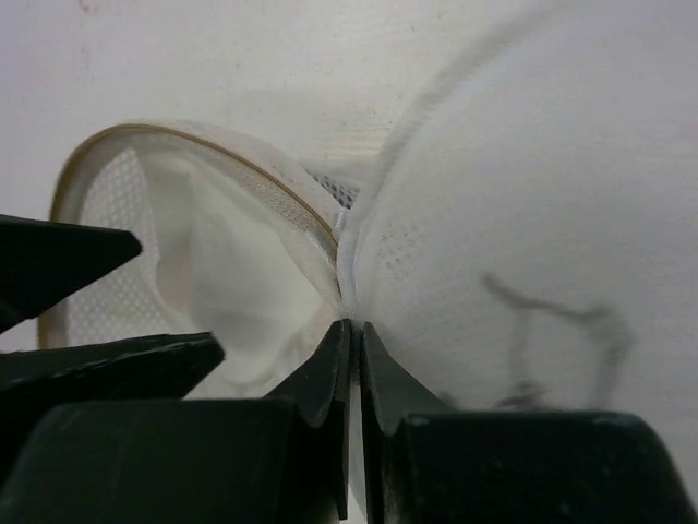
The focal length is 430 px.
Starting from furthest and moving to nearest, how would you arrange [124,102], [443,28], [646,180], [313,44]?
1. [124,102]
2. [313,44]
3. [443,28]
4. [646,180]

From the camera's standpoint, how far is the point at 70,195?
199 millimetres

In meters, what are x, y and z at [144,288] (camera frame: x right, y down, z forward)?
(-0.108, 0.010, 0.216)

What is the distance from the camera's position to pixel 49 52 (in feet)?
1.329

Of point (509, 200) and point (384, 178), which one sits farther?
point (384, 178)

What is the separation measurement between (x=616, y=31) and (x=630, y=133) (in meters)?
0.044

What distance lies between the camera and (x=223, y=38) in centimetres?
29.3

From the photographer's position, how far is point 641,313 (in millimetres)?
184

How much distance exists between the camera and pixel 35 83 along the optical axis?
424mm

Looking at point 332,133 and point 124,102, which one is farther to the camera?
point 124,102

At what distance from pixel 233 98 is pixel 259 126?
1.20 inches

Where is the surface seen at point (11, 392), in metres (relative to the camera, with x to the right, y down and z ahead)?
(-0.083, 0.030, 0.102)

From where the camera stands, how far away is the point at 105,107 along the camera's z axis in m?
0.369

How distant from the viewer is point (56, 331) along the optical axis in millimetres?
208

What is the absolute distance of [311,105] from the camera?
0.263 m

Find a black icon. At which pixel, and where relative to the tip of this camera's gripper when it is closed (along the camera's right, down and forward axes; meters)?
[603,319], offset (0.110, 0.004, 0.039)

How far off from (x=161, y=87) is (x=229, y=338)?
229mm

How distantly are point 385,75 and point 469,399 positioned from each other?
17.4 centimetres
